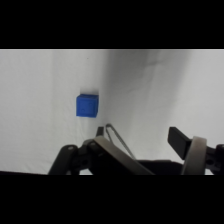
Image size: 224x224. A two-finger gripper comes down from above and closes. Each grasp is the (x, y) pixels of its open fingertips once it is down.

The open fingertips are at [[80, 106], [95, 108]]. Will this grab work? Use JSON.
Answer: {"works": false, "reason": "too_narrow"}

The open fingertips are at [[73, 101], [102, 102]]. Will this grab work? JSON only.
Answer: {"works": true}

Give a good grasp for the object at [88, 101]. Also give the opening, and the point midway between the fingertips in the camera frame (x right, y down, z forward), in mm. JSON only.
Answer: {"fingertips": [[74, 103], [101, 105]], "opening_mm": 80, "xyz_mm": [-74, -26, 369]}

